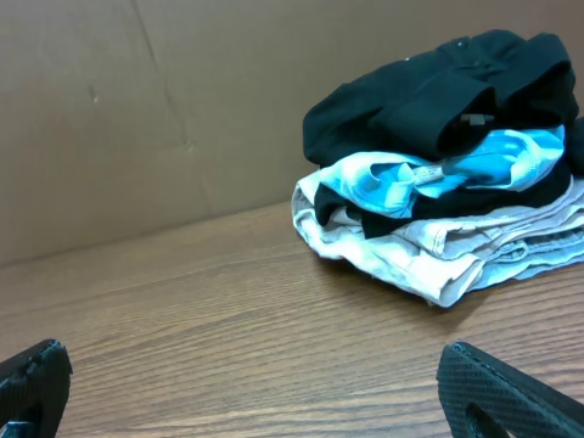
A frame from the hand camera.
Given 21 cm, is pixel column 524, row 196 nearer the camera than that? True or false?
=> False
Given 20 cm, is pixel column 555, row 54 nearer the camera than that? True or false?
=> False
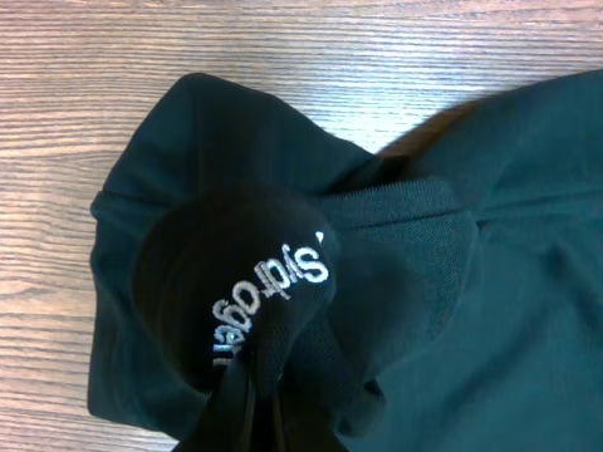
Given 17 cm, is pixel column 44, row 300 nearer the camera than that? True or false?
=> False
Given 11 cm, is pixel column 138, row 118 nearer the camera than that? True or false?
=> False
